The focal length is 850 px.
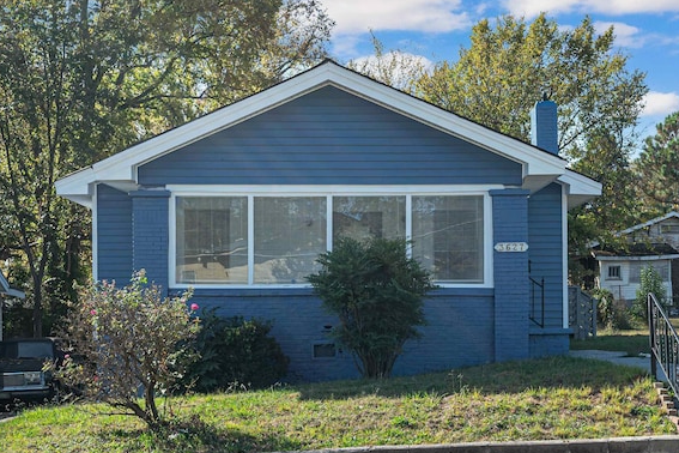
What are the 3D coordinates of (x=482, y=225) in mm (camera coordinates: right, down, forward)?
(2336, -10, 13943)

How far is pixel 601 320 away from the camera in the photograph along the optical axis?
89.4ft

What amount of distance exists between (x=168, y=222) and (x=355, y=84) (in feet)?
12.3

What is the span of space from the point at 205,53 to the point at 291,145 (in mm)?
15223

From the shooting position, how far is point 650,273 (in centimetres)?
3100

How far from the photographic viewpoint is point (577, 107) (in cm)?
3054

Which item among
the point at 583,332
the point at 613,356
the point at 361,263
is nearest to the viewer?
the point at 361,263

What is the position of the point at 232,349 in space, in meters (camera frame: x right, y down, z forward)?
(-1.59, 1.83, 12.61)

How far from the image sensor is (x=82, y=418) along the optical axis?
10198 millimetres

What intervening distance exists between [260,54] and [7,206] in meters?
10.5

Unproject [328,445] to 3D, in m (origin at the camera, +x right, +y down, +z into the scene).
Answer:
(-0.11, 2.22, 8.61)

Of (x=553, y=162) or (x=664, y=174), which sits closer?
(x=553, y=162)

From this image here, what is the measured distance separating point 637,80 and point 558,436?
79.5 feet

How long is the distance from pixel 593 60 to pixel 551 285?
18406 millimetres

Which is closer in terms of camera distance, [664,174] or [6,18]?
[6,18]

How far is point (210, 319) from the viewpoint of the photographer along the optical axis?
13.0 metres

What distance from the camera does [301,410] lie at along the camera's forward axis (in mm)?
9878

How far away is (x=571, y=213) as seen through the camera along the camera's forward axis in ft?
92.9

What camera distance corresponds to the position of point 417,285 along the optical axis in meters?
12.3

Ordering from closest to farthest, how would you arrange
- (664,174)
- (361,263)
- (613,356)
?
(361,263)
(613,356)
(664,174)

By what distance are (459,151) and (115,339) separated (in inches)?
277

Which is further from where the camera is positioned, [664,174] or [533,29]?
[664,174]

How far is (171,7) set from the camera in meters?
26.2
